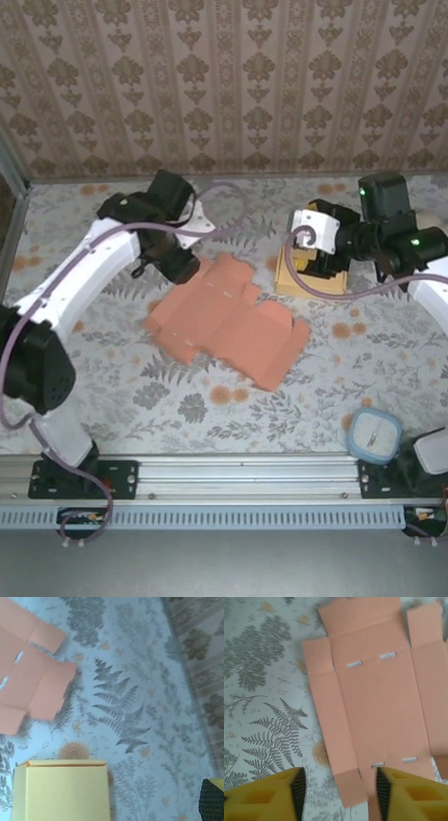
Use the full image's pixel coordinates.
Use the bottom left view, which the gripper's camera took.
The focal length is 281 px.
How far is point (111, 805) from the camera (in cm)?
37.8
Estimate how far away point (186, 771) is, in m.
0.470
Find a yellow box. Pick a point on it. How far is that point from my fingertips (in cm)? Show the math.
Where the fingertips would meet: pixel (100, 794), depth ≈ 9.3 cm
Yellow box: pixel (62, 817), depth ≈ 30.0 cm
Ahead = object depth - fingertip depth = 30.0 - 9.3 = 20.7 cm
Right of the fingertips ≈ -3.8 cm
Down from the fingertips ≈ 10.4 cm
Total distance = √(ahead² + right² + down²) = √(20.7² + (-3.8)² + 10.4²) = 23.5 cm
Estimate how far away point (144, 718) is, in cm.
46.1
